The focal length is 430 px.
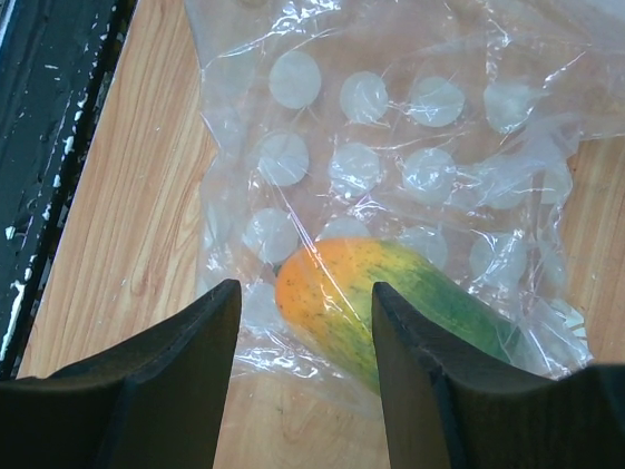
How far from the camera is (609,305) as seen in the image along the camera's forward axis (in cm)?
22.1

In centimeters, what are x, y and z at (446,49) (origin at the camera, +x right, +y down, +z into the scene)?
(7.6, -10.4, 24.2)

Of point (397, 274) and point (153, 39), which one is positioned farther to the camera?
point (153, 39)

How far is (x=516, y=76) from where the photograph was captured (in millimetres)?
236

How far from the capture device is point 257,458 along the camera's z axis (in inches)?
9.37

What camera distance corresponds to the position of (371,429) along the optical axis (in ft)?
0.758

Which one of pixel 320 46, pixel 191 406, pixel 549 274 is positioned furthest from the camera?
pixel 320 46

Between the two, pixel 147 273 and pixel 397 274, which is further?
pixel 147 273

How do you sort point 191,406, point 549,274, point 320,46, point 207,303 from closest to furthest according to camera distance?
point 191,406 < point 207,303 < point 549,274 < point 320,46

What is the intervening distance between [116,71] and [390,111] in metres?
0.168

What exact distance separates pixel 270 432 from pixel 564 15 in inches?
11.15

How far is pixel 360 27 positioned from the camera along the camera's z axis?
24.9 centimetres

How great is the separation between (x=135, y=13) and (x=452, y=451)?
295mm

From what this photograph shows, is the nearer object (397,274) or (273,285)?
(397,274)

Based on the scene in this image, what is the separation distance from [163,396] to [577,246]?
224mm

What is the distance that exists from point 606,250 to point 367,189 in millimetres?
131

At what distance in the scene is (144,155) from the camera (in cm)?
26.0

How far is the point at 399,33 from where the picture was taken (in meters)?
0.246

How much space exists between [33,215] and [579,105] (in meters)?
0.323

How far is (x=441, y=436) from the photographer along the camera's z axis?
6.5 centimetres

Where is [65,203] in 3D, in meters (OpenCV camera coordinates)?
(-0.150, -0.019, 0.265)

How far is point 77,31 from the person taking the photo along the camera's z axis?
0.271 m

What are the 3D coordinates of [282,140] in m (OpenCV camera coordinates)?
(-0.017, -0.054, 0.249)
